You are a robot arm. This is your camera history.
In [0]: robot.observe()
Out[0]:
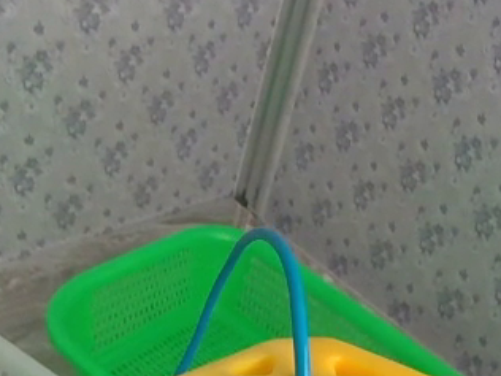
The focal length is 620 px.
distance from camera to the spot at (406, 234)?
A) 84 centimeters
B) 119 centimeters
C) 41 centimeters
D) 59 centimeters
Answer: A
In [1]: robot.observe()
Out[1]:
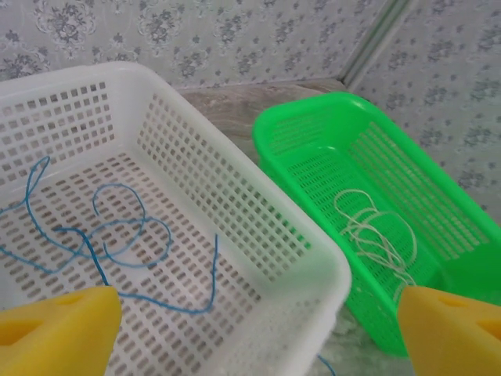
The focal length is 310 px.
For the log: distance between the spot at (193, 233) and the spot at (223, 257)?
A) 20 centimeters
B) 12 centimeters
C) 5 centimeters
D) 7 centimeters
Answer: C
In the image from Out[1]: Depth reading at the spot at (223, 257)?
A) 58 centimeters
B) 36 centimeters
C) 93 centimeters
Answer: B
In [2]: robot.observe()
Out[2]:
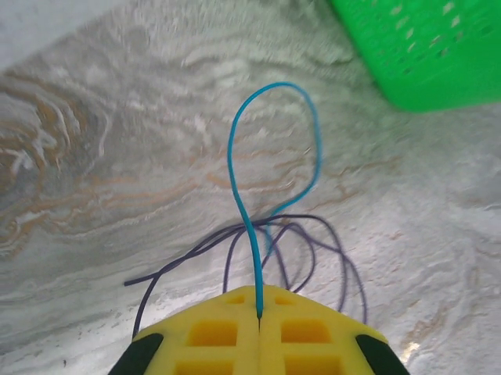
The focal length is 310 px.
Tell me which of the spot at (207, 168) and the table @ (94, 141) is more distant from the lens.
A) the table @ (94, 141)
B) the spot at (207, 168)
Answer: B
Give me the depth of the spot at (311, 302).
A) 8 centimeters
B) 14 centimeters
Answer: A
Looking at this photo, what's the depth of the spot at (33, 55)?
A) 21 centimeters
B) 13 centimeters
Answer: B
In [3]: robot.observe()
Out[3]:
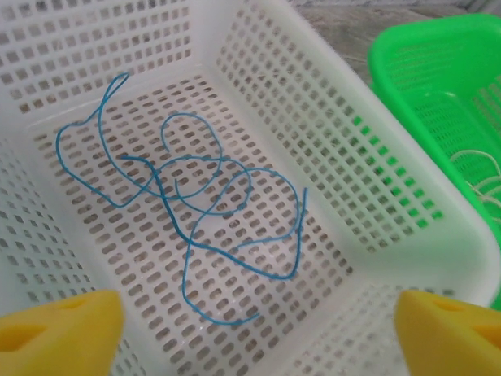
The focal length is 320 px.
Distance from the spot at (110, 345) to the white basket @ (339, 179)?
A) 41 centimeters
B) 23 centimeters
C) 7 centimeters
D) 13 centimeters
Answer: B
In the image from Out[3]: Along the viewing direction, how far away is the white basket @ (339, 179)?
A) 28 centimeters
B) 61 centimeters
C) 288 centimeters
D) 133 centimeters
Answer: A
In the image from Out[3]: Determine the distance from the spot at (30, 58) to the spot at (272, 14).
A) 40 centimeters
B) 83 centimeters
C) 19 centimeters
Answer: C
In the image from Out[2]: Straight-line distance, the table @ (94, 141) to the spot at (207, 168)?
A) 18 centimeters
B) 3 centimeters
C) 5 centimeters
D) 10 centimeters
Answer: C
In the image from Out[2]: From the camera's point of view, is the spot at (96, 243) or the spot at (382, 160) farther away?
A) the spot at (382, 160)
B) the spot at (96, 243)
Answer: A
